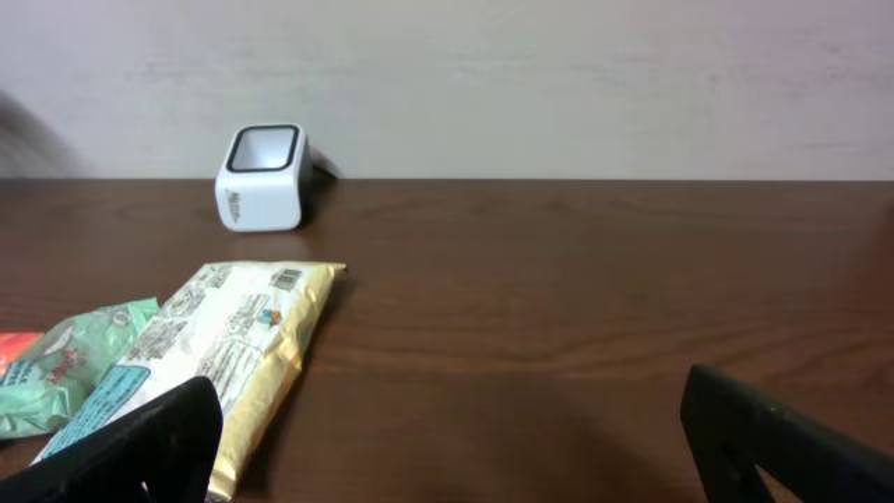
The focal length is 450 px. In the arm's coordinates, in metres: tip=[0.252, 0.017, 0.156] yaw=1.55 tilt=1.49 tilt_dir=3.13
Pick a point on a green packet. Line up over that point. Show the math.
Green packet: at (50, 379)
Going straight down, the gripper lands: below the picture
Error right in the picture ≈ -0.243 m
Error up in the picture ≈ 0.131 m
Picture right, in the arm's axes = (cos(yaw), sin(yaw)) = (cos(1.55), sin(1.55)) = (0.021, 1.000)
Picture up, in the arm's axes = (-sin(yaw), cos(yaw)) = (-1.000, 0.021)
Move = error right * picture right + error up * picture up = -0.243 * (0.021, 1.000) + 0.131 * (-1.000, 0.021) = (-0.136, -0.240) m
Goal = tip + move = (0.252, 0.017) + (-0.136, -0.240) = (0.116, -0.223) m
Distance to move = sqrt((-0.136)^2 + (-0.240)^2) = 0.276 m
Lined up before the move (within 0.02 m)? 0.276 >= 0.02, so no
